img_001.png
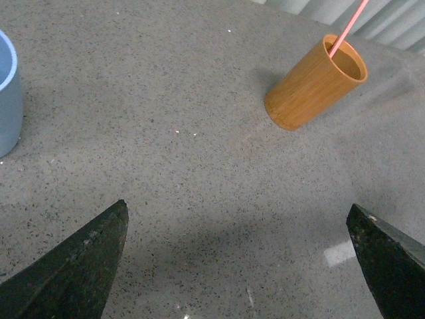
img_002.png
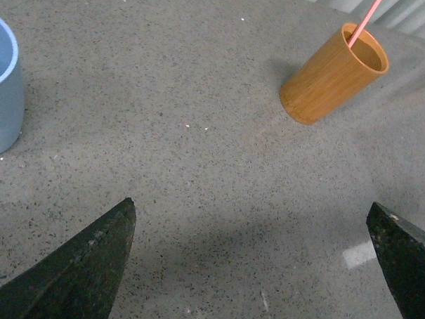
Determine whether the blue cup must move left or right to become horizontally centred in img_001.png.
right

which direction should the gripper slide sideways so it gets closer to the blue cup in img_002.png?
left

